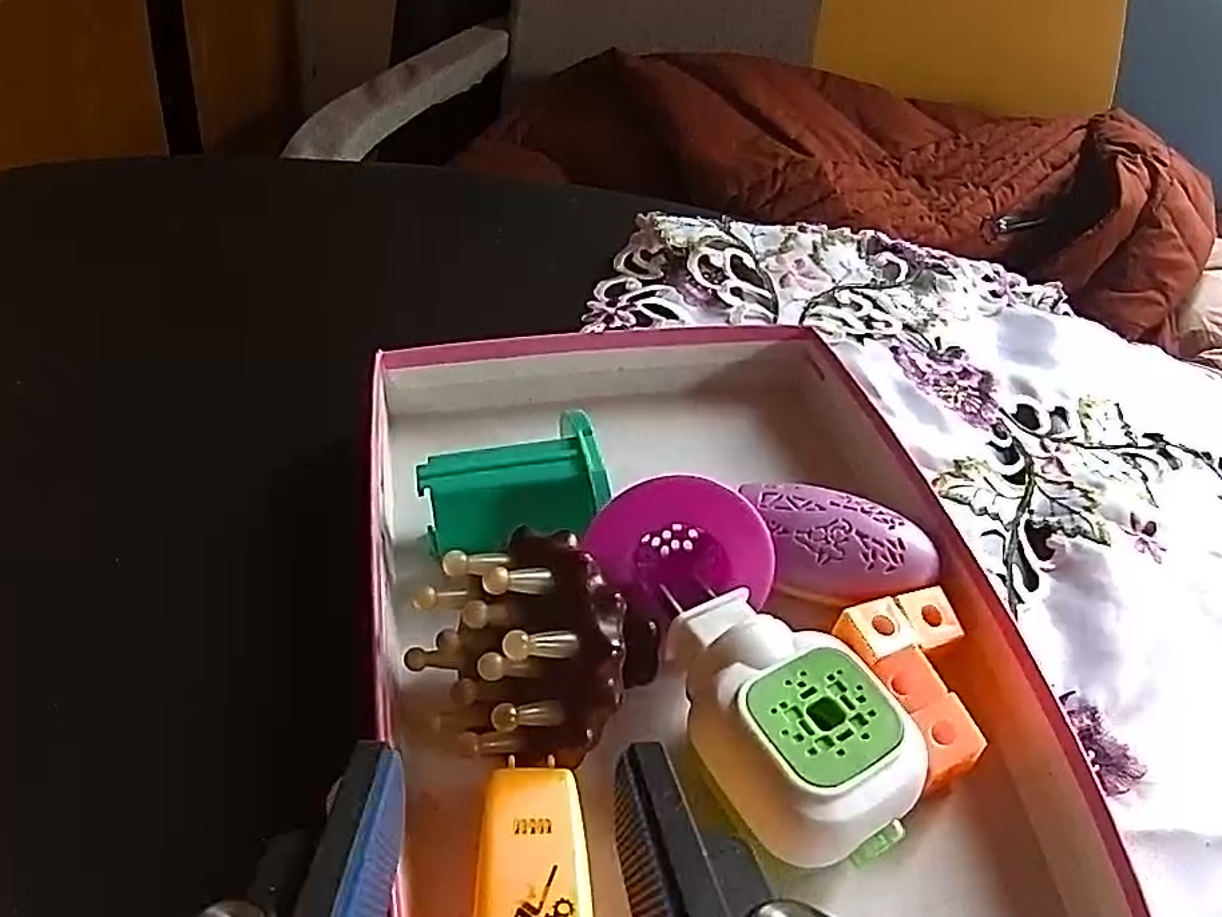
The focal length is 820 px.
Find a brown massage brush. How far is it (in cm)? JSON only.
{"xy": [539, 657], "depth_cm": 19.2}
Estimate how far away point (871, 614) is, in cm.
23.2
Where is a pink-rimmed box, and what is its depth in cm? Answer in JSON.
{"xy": [1022, 677], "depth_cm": 21.0}
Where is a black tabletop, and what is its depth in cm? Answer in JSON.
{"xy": [18, 468], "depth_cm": 32.1}
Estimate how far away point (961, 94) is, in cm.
74.2
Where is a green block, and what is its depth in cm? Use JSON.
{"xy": [511, 489], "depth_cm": 25.5}
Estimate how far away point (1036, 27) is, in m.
0.662
